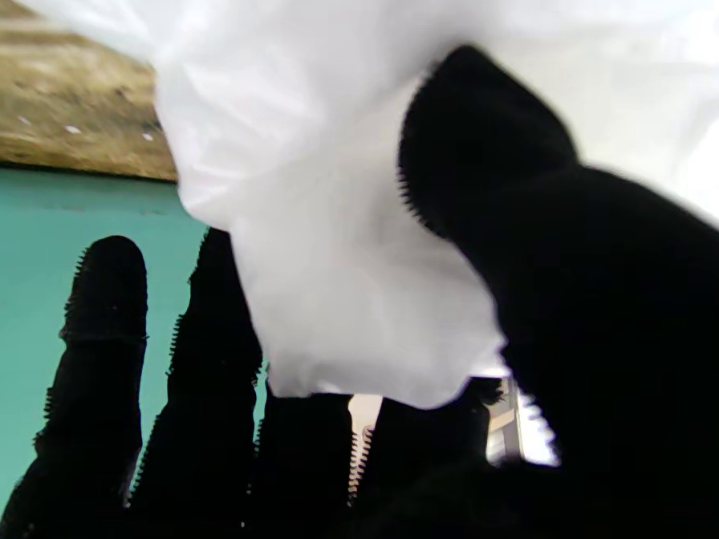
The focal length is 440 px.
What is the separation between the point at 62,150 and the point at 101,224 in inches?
1.31

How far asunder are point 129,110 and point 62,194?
0.204 ft

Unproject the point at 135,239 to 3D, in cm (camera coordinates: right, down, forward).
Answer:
(-9.8, -1.3, 17.9)

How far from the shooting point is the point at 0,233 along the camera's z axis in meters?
0.141

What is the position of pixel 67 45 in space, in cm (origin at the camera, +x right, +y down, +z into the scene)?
(-6.4, -4.9, 8.7)

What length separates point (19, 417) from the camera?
13.9cm

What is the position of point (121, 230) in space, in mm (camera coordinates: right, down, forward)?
(-102, -17, 175)

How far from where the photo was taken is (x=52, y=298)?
5.97 inches

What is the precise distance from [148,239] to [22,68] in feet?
0.323

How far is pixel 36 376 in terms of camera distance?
5.70 inches

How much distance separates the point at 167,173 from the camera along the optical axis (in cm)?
18.9

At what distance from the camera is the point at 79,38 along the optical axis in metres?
0.084

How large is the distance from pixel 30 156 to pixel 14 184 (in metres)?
0.013

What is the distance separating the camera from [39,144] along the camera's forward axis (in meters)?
0.139

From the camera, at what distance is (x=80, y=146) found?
146 mm

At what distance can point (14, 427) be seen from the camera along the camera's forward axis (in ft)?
0.449

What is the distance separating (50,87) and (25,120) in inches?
1.05
